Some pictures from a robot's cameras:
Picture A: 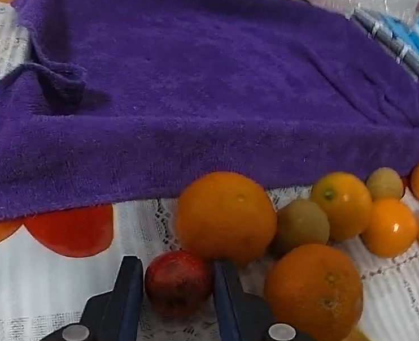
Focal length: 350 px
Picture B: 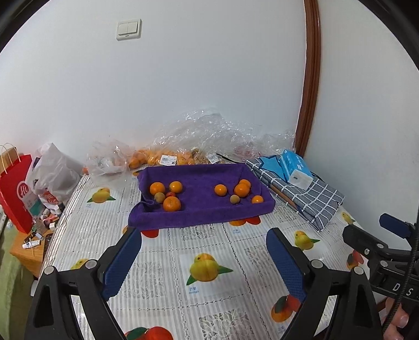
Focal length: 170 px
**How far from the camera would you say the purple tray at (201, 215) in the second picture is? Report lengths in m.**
0.355m

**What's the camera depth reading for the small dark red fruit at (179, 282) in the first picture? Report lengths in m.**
0.114m

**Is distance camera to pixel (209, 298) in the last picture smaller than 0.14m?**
no

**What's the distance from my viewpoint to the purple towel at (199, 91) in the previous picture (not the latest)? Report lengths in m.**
0.213m

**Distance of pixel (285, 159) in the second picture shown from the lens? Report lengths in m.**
0.572m

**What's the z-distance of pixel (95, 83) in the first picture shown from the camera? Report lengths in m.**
0.192m

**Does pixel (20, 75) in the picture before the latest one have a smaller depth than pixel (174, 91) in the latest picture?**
yes

